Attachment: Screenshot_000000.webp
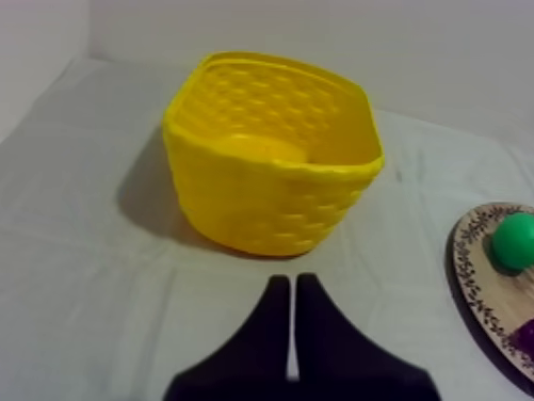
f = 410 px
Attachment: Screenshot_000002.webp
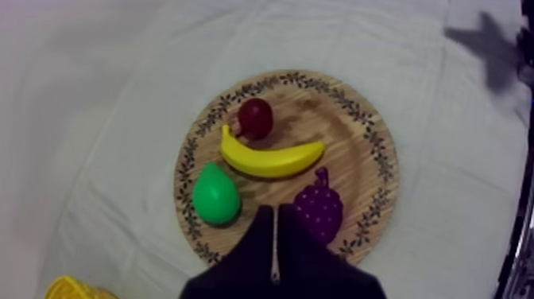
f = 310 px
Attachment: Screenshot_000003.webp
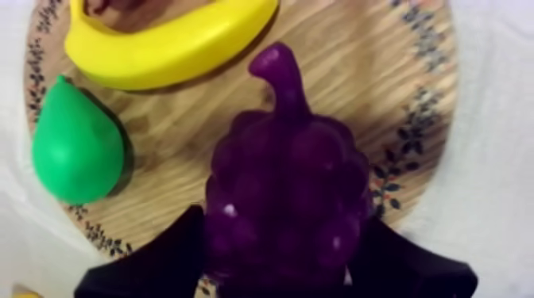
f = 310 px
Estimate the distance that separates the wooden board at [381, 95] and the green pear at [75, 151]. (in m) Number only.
0.180
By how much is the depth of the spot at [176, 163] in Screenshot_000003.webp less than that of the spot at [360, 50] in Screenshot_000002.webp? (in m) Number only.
0.266
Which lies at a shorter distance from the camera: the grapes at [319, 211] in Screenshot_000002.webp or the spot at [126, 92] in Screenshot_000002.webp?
grapes at [319, 211] in Screenshot_000002.webp
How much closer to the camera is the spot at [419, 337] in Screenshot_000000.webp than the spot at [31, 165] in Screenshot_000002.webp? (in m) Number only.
0.113
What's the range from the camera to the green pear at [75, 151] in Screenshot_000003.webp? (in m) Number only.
0.154
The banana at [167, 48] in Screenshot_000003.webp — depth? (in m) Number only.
0.148
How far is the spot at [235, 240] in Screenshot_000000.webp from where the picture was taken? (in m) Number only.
0.369
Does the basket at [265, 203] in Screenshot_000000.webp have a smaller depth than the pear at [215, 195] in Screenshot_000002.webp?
Yep.
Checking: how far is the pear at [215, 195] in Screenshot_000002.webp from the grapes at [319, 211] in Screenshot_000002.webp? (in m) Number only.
0.132
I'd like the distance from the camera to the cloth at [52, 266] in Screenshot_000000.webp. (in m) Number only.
0.328
